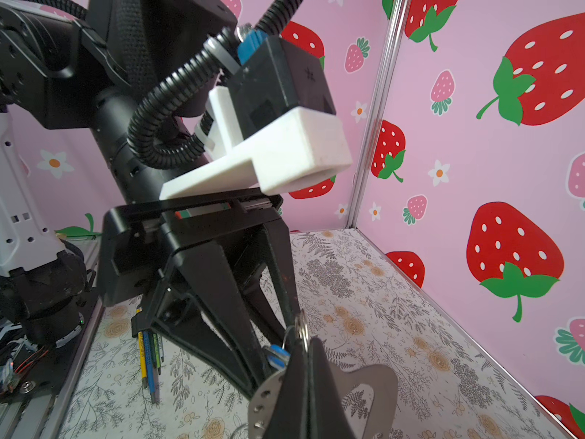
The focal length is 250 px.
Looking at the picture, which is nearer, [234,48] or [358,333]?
[234,48]

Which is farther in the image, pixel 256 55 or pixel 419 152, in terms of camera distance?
pixel 419 152

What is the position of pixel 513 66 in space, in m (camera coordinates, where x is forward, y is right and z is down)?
(0.451, 0.439, -0.285)

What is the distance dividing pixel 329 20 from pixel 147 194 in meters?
0.72

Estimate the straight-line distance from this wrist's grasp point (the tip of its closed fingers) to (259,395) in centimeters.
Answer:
4.0

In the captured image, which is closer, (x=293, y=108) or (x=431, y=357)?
(x=293, y=108)

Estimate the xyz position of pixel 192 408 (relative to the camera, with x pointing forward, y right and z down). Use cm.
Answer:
(37.5, -14.4, 25.6)

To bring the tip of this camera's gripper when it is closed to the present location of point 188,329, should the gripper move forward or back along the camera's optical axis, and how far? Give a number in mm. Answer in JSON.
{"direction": "forward", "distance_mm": 45}

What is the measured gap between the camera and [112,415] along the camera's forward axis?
36.0cm

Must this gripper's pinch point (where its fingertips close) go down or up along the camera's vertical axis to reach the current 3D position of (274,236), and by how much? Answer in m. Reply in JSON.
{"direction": "up", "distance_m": 0.039}

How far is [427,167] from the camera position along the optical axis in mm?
643

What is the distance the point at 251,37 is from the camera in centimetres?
9.8

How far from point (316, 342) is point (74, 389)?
1.569ft

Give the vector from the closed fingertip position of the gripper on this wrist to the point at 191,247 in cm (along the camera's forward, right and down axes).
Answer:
(2.2, -5.1, -3.6)

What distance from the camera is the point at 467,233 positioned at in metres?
0.55

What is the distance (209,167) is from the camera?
0.11 metres

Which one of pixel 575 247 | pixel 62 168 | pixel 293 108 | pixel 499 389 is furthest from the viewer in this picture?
pixel 62 168

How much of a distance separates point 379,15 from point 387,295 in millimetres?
733

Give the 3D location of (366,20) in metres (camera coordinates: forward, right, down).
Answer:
(0.671, 0.212, -0.529)

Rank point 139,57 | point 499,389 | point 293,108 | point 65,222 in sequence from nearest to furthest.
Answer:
point 293,108, point 139,57, point 499,389, point 65,222

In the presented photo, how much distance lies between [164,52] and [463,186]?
0.64 m

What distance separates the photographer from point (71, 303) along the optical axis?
0.43 metres

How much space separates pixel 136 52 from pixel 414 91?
28.89 inches

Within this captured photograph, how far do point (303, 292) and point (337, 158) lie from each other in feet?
1.78

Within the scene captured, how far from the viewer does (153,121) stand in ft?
0.36

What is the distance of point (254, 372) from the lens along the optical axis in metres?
0.12

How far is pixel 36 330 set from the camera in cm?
39.7
